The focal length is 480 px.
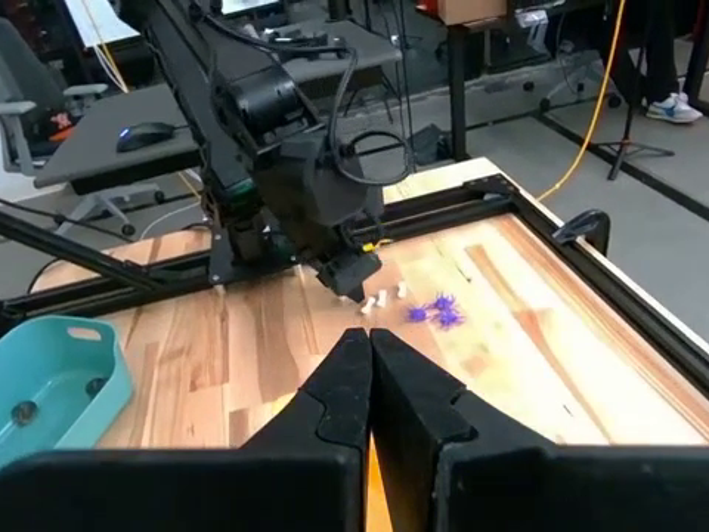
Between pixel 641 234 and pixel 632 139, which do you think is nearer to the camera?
pixel 641 234

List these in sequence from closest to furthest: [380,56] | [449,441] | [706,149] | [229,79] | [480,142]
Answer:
1. [449,441]
2. [229,79]
3. [380,56]
4. [706,149]
5. [480,142]

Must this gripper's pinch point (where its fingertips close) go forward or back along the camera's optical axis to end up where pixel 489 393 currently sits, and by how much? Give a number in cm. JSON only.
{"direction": "forward", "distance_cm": 33.5}

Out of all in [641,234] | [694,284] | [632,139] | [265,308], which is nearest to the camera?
[265,308]

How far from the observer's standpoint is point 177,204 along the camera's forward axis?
9.298 ft

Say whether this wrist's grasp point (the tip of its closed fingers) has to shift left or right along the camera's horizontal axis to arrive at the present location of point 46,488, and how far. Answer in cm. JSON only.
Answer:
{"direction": "left", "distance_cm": 2.7}

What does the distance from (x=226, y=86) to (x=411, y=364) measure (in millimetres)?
390

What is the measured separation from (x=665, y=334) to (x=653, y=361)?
28mm

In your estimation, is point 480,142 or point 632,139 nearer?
point 632,139

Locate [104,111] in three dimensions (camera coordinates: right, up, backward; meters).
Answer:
(-0.696, 0.429, -1.280)

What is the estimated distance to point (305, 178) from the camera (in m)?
0.395

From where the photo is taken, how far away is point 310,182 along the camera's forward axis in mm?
393

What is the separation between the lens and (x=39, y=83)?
97.11 inches

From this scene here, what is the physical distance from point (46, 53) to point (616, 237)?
3.373 meters

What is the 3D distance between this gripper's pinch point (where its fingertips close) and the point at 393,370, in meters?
0.028

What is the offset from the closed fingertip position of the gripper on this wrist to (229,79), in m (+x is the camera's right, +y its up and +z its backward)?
(-0.115, 0.183, -0.304)

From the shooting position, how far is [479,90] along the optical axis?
3.598 m

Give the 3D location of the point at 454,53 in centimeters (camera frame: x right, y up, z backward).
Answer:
(49.5, 106.2, -241.5)

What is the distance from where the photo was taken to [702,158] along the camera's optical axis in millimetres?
2371

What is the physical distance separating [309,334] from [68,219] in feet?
9.112

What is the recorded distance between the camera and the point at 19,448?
1.519ft

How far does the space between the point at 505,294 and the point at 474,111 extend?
3071mm

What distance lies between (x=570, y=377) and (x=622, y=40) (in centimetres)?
276.9

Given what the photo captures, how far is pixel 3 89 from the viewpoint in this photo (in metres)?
2.278

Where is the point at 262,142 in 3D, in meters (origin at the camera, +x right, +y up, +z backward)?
(-0.082, 0.109, -0.418)

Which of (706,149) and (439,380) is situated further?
(706,149)

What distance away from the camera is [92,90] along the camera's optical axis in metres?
2.683
